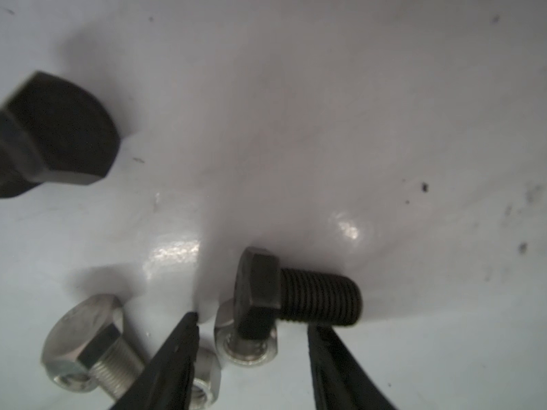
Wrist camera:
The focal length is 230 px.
- Work out how far the black screw at (300, 295) is from the camera's viewpoint. Answer in a sentence.
- Seen from the camera, the black screw at (300, 295) lies at a depth of 70 millimeters.
- Pixel (40, 44) closer than pixel (42, 274)? Yes or no?
- yes
- Pixel (503, 203) — depth? Answer in a sentence.
- Pixel (503, 203) is at a depth of 80 millimeters.
- the depth at pixel (473, 135)? Answer in a sentence.
- In camera coordinates, pixel (473, 135) has a depth of 71 millimeters.
- Please tell me the depth of pixel (204, 161) as seen from the camera. Answer in a sentence.
- The estimated depth of pixel (204, 161) from the camera is 71 millimeters.
- How far is pixel (284, 143) to the black screw at (300, 295)? Answer in a sentence.
- distance from pixel (284, 143) to the black screw at (300, 295) is roughly 43 millimeters
- How far is pixel (42, 274) located from pixel (204, 161)? Answer in a sentence.
- In the real scene, pixel (42, 274) and pixel (204, 161) are separated by 85 millimeters, point to point.
- Quick check: how far is pixel (325, 380) from pixel (40, 44)? Answer in a sentence.
- The straight-line distance between pixel (325, 380) and pixel (40, 44) is 131 millimeters.
